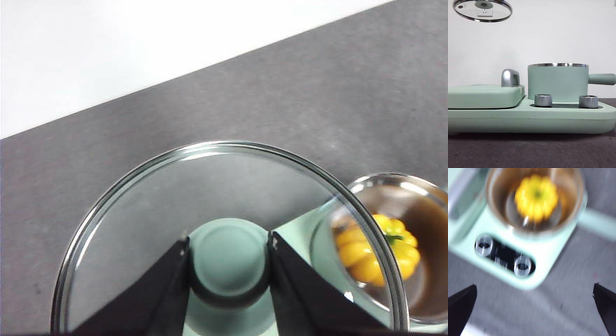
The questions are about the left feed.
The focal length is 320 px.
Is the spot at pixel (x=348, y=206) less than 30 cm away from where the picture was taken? Yes.
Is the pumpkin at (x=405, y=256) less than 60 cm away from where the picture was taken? Yes.
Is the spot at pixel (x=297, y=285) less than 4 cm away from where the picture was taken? No.
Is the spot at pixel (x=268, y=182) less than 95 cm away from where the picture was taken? Yes.
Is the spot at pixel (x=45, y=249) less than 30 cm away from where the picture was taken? No.
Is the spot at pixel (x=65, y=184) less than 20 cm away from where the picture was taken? No.
